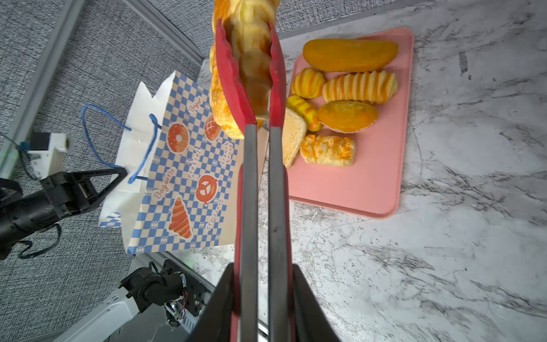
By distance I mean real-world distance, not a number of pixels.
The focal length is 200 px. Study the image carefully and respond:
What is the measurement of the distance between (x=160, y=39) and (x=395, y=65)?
0.82 meters

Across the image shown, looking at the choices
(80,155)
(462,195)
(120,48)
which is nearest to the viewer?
(462,195)

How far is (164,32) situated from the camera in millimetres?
732

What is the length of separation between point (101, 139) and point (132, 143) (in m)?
0.37

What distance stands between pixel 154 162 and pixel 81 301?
694mm

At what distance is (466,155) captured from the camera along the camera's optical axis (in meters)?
0.34

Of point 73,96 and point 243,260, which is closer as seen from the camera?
point 243,260

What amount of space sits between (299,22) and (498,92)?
495mm

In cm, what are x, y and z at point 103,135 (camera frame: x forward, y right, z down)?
(62.8, -57.1, -11.1)

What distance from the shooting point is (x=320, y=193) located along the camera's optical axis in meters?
0.44

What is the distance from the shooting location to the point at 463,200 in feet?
1.08

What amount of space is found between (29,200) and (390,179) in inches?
24.29

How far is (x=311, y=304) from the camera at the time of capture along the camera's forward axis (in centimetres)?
7.1

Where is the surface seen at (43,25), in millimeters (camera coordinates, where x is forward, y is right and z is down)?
(482, -618, -366)

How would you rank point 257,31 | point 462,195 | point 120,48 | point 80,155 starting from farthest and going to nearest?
point 120,48 → point 80,155 → point 462,195 → point 257,31

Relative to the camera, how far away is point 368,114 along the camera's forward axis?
0.38 metres

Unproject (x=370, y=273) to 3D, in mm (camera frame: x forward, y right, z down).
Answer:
(368, 172, 170)

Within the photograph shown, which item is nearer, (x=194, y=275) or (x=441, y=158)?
(x=441, y=158)

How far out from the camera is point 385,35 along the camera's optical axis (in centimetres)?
44.6

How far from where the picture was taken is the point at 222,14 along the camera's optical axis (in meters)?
0.13

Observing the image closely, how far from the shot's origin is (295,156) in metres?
0.49

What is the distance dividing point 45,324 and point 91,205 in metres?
0.57

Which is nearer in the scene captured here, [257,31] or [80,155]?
[257,31]
